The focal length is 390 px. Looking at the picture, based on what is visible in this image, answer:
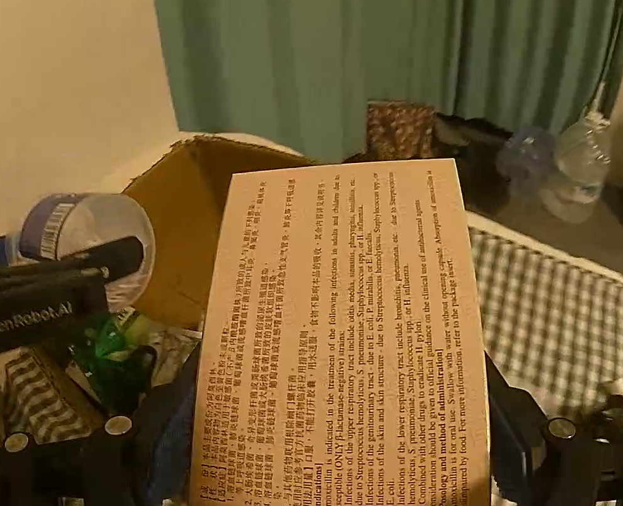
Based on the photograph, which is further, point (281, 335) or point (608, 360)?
point (608, 360)

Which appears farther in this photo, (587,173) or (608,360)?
(587,173)

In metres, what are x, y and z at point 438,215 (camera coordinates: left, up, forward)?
(-0.035, 0.010, 0.102)

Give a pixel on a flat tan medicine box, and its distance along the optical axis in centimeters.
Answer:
(341, 339), 9.2 centimeters

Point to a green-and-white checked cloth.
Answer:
[622, 339]

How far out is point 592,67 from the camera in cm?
124.9

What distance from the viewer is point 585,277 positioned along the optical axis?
0.355 m

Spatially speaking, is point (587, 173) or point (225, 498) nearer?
point (225, 498)

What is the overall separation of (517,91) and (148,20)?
1717mm

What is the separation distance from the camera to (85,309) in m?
0.127

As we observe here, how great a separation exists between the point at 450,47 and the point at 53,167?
175.4 centimetres

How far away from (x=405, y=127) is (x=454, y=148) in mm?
269

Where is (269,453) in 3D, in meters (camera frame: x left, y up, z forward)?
(0.011, -0.047, 0.082)

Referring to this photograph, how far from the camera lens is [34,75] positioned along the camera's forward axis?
37.6cm

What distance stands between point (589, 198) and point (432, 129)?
2.404 ft

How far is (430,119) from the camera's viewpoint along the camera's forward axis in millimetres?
1537

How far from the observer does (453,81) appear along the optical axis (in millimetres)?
1692

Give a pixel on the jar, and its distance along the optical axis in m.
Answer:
(90, 227), 0.162 m

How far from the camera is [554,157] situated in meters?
1.230

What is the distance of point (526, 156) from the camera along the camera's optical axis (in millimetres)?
1277
